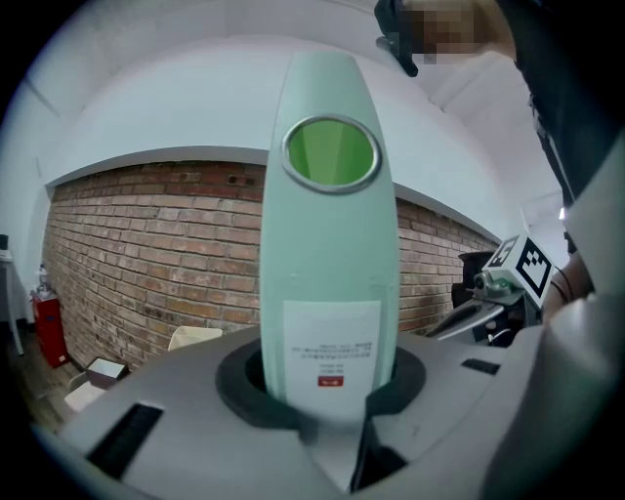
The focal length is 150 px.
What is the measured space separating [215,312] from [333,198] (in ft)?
1.981

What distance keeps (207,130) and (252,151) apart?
0.218 metres

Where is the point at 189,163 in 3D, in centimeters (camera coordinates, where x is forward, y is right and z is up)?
(48.6, -57.1, 38.2)

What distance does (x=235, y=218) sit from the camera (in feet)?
1.699

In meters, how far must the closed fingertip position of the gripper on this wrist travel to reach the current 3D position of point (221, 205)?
0.596

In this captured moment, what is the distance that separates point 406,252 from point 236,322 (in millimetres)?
822

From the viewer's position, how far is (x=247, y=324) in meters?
0.477

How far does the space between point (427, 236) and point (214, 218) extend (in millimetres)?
1066

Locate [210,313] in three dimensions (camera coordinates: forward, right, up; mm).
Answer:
(449, -393, -243)

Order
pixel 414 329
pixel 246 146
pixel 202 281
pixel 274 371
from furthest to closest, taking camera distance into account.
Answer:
pixel 414 329 → pixel 202 281 → pixel 246 146 → pixel 274 371

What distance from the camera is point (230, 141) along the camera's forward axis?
0.406m

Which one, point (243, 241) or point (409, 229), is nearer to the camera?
point (243, 241)

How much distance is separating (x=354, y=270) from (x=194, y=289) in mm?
625

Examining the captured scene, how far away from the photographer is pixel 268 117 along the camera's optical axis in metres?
0.449

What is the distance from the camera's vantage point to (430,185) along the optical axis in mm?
615

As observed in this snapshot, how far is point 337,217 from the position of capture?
0.064 metres

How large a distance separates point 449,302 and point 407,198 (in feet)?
2.431

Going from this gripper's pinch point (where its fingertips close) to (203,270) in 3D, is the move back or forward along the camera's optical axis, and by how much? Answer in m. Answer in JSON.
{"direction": "forward", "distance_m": 0.355}

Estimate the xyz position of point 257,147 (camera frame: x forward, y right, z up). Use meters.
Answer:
(0.426, -0.203, 0.343)

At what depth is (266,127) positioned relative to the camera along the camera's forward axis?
44.2 cm

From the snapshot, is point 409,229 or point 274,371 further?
point 409,229

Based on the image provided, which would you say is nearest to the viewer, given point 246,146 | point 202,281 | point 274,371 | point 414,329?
point 274,371

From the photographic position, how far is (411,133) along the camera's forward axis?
65.6 cm

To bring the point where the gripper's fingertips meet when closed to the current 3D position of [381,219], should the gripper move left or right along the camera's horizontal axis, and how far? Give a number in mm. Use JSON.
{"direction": "right", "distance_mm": 22}

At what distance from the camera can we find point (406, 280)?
0.666 meters

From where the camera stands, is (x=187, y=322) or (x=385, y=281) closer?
(x=385, y=281)

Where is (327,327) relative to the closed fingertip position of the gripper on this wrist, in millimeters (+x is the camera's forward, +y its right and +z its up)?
(-53, -4, 20)
